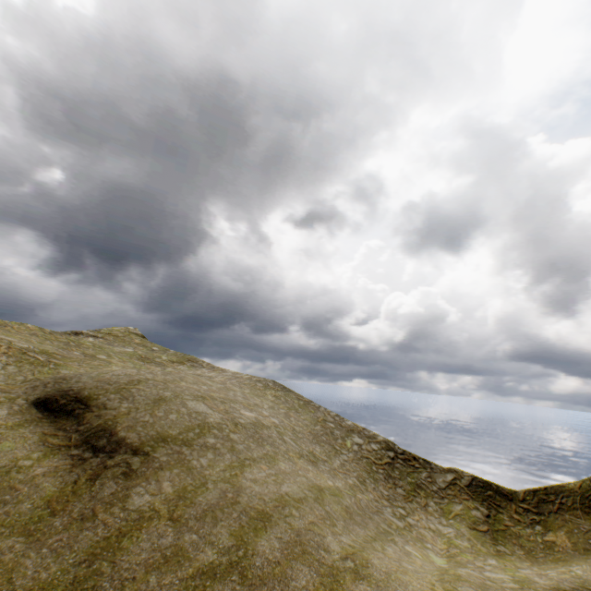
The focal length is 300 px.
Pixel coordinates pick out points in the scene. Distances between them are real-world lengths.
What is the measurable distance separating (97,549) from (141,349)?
37.5 meters

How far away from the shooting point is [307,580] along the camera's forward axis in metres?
9.25

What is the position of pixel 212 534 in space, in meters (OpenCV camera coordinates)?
(-2.83, 8.17, 10.12)

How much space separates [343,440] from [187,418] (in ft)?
56.8

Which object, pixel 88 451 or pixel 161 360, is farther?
pixel 161 360

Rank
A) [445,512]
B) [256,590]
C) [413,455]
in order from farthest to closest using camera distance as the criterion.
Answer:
[413,455], [445,512], [256,590]

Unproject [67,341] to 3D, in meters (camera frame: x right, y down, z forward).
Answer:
(-24.39, 4.90, 31.66)

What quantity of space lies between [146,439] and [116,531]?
15.5 ft

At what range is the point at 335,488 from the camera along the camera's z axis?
59.5ft

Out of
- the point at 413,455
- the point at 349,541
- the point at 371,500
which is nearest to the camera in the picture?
the point at 349,541

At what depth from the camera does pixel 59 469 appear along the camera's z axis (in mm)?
11852

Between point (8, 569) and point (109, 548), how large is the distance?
2.38 meters

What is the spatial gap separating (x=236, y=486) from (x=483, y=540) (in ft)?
64.4

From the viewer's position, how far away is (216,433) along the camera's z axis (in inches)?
655

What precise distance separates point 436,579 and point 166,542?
9789mm

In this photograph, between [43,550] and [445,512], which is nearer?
[43,550]

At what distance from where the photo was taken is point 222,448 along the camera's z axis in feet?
51.0

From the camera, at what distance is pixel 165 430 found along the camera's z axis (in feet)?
50.1

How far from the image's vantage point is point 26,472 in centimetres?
1150

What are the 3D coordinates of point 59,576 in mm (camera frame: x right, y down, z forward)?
(-6494, 7739, 8133)

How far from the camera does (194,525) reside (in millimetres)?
10305

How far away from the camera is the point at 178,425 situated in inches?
627

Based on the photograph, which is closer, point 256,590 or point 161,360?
point 256,590
